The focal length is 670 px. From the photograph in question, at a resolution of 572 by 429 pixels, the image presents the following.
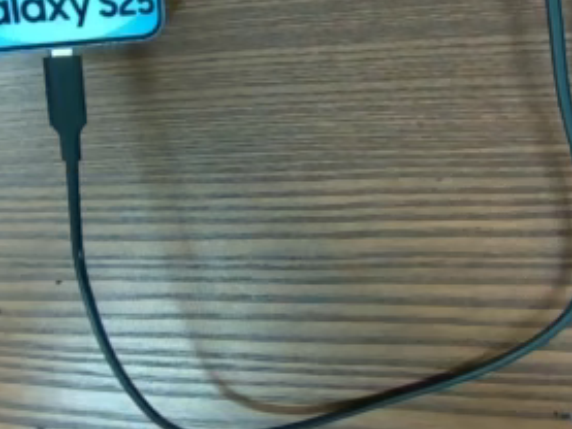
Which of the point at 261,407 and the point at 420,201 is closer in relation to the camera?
the point at 420,201

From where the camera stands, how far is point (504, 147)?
0.224 metres

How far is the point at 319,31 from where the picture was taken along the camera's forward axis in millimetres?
223

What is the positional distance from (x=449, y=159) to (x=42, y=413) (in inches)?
8.37

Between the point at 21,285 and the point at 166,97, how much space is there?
0.354 ft

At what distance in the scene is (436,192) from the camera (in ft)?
0.766

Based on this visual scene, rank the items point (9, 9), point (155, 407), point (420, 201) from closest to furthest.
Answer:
point (9, 9) → point (420, 201) → point (155, 407)

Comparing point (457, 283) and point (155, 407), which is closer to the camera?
point (457, 283)

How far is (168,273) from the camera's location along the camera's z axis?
264 mm

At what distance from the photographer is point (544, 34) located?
0.692 ft

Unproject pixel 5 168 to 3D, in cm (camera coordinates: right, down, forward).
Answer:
(-11.3, -1.9, 26.2)

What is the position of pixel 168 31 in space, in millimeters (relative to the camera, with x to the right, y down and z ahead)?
(-41, -64, 232)

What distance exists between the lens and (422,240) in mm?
240

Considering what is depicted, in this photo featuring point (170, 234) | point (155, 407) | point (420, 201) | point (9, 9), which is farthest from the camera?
point (155, 407)

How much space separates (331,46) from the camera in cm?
22.4

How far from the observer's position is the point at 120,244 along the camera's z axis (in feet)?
0.865

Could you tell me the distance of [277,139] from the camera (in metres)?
0.238

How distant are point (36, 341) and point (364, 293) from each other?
0.146 metres

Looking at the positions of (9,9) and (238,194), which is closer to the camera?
(9,9)

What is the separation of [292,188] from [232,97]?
39mm

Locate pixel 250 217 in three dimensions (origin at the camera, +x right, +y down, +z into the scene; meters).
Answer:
(-0.013, 0.001, 0.250)

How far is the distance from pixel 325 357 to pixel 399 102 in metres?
0.103
